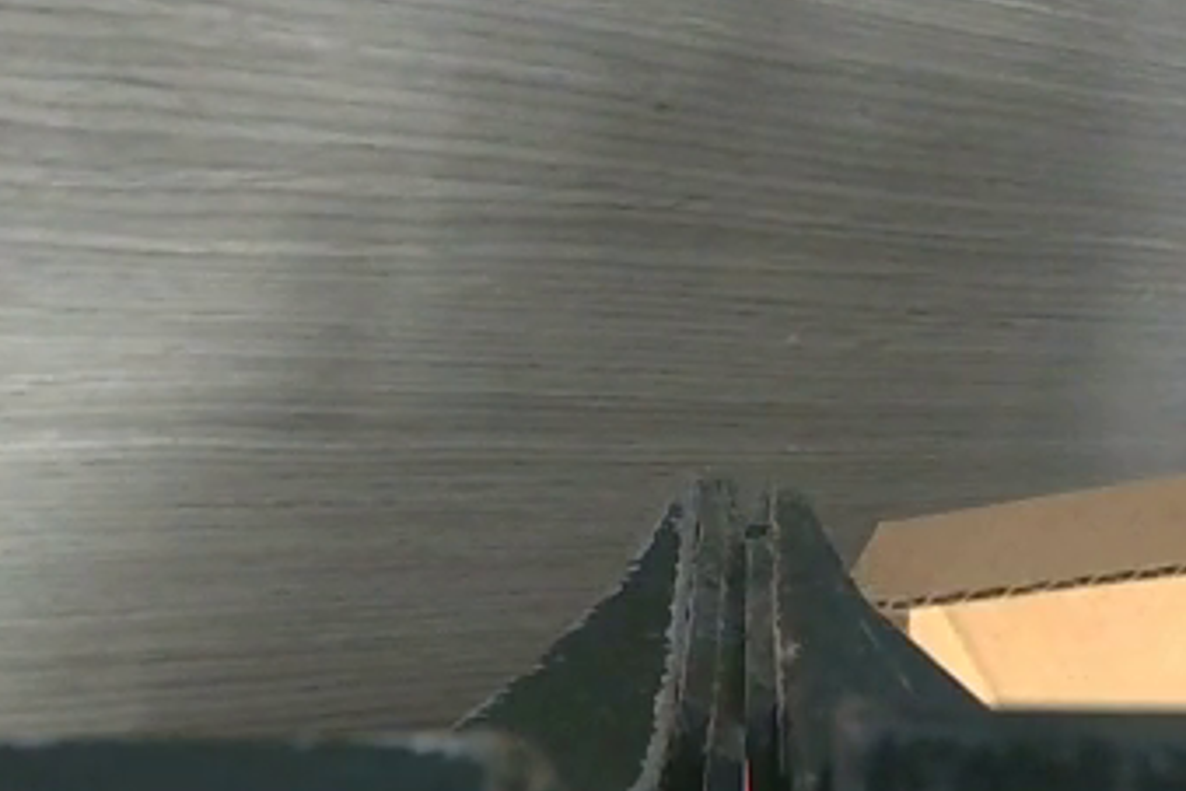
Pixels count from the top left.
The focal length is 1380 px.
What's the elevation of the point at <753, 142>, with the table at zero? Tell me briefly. It's 0.0 cm up.
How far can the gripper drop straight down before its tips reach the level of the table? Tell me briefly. The drop is 13.0 cm.
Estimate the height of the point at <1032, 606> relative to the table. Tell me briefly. Its height is 11.3 cm.
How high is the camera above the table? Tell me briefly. It's 25.3 cm up.
